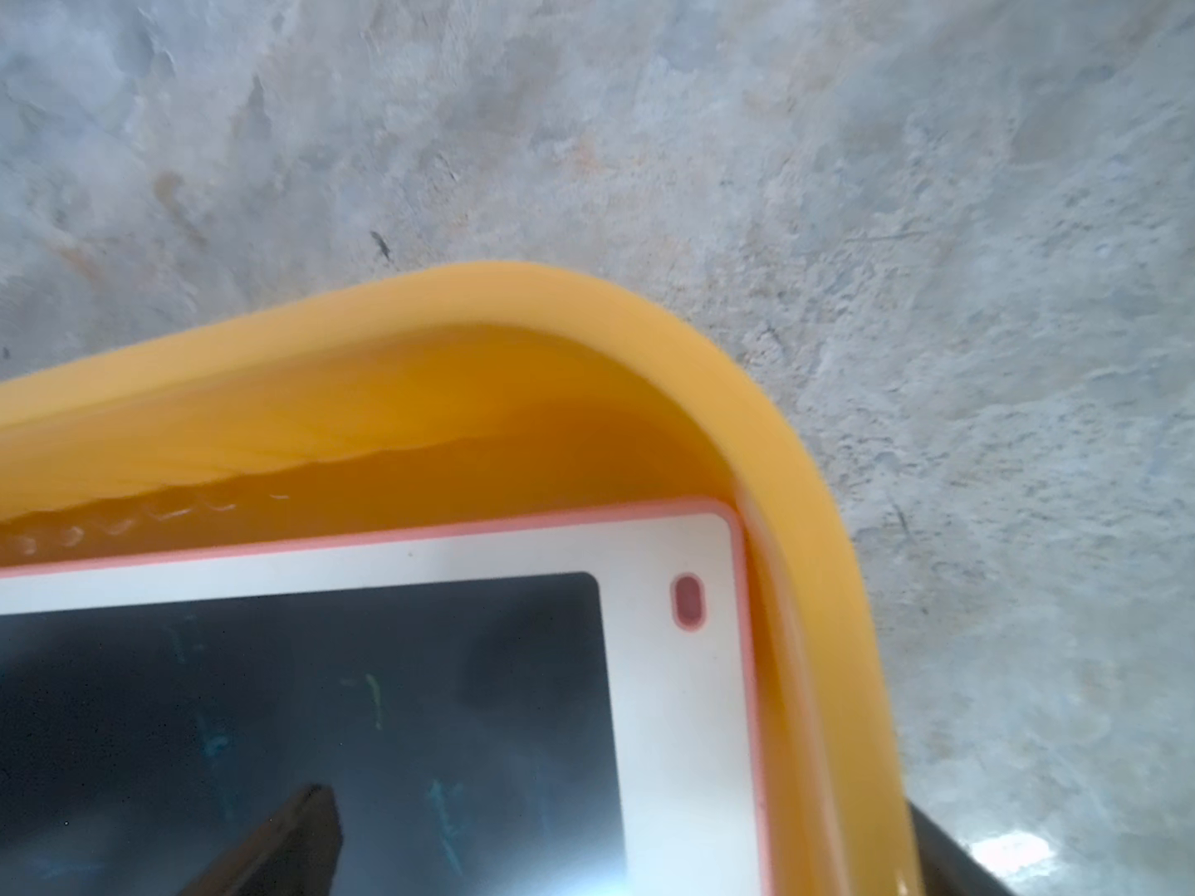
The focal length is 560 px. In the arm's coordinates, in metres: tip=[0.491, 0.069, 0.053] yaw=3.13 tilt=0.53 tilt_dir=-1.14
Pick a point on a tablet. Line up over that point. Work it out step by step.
Tablet: pixel (500, 675)
Where the gripper would land: (617, 800)
Offset right in the picture ≈ -0.024 m
Offset up in the picture ≈ 0.019 m
Picture right, in the arm's axes = (cos(yaw), sin(yaw)) = (cos(3.13), sin(3.13)) = (-1.000, 0.012)
Picture up, in the arm's axes = (-sin(yaw), cos(yaw)) = (-0.012, -1.000)
Move = offset right * picture right + offset up * picture up = -0.024 * (-1.000, 0.012) + 0.019 * (-0.012, -1.000) = (0.024, -0.019) m
New position = tip + move = (0.491, 0.069) + (0.024, -0.019) = (0.515, 0.050) m
Length of the move = sqrt(0.024^2 + (-0.019)^2) = 0.031 m
Already lined up (within 0.02 m)? 0.031 >= 0.02, so no
